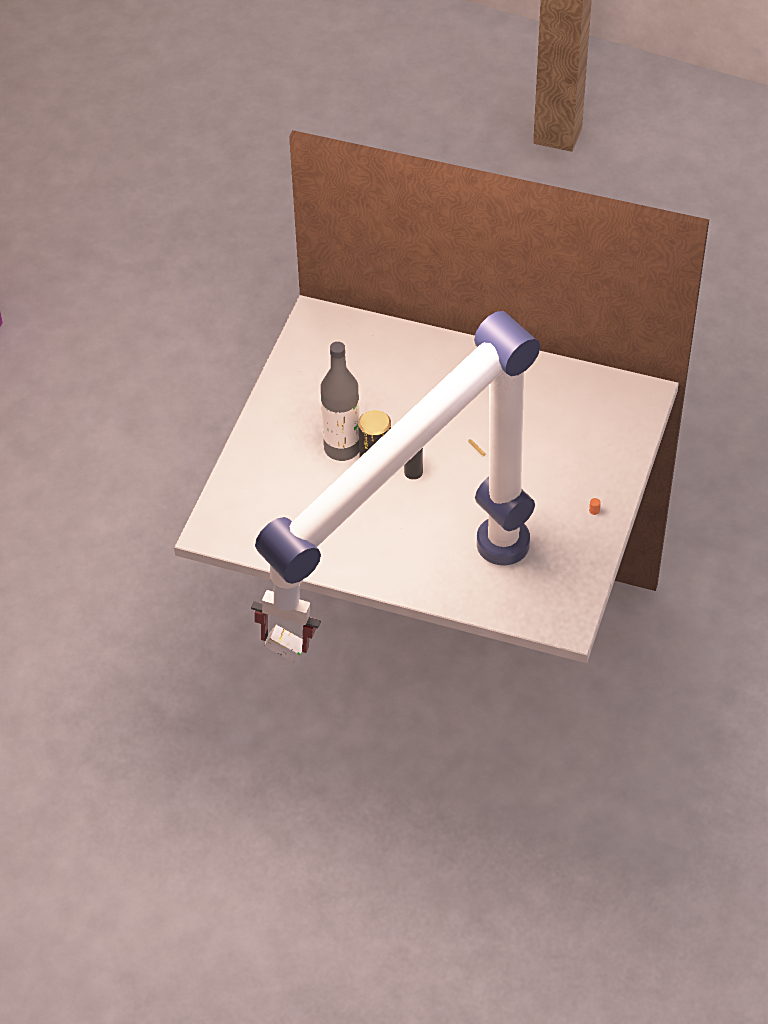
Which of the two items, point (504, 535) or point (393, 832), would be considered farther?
point (393, 832)

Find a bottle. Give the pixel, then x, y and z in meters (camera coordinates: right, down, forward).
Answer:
(340, 407), at (-0.087, -0.208, 4.239)

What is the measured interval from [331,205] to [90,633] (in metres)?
1.248

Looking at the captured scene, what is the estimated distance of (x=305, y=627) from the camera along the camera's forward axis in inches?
151.67

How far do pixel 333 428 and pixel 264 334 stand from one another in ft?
4.613

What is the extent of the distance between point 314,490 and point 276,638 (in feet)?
1.637

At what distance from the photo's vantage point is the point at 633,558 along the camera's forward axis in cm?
503.6

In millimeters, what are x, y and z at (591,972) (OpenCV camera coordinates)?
(437, 969, 4488)

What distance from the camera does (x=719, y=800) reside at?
4.742 m

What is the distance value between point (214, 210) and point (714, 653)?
1.962 meters

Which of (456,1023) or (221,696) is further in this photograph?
(221,696)

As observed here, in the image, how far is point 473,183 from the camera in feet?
14.044

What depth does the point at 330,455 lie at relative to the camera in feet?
14.331

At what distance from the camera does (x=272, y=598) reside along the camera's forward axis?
12.585 ft

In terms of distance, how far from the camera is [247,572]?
422.1 cm

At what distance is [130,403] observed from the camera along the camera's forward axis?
5505 millimetres

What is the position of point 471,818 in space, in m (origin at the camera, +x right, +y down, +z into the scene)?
(0.194, 0.679, 4.724)

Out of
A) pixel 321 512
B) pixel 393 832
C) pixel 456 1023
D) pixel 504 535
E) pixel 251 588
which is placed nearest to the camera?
pixel 321 512
